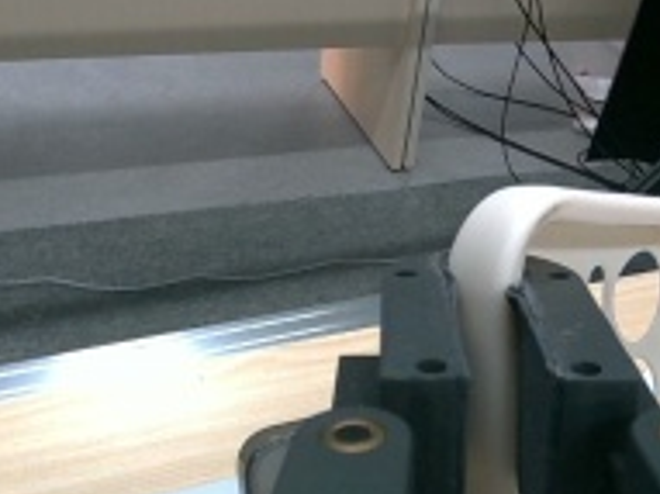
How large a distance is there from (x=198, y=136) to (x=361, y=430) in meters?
1.96

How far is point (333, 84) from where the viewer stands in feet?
7.09

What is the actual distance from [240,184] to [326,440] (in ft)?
5.76

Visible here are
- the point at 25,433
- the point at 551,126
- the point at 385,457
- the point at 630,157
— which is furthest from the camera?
the point at 551,126

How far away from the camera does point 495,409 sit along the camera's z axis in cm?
9.5

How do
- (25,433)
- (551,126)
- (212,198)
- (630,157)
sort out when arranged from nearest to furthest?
(25,433), (630,157), (212,198), (551,126)

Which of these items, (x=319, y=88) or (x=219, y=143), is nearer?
(x=219, y=143)

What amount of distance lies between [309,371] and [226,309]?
1.04m

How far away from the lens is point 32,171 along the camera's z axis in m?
1.82

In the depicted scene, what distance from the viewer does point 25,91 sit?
7.035 ft

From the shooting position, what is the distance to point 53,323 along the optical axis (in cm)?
142.2

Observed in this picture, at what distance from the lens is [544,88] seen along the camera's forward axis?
90.15 inches

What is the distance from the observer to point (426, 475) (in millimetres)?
80

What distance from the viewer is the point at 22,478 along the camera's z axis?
0.38m

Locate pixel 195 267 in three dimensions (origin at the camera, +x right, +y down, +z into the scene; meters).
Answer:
(-0.266, 0.043, 1.553)

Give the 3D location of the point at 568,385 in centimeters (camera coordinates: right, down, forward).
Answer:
(2.5, 1.4, 7.5)

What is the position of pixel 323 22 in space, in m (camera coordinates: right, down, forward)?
(-0.010, -0.475, 1.613)

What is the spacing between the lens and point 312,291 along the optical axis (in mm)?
1516

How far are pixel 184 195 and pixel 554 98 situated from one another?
119.9 centimetres

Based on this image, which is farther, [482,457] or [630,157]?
[630,157]

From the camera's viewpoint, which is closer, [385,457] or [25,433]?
[385,457]

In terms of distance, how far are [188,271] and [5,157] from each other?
626 mm

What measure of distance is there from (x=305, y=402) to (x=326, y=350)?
0.04m
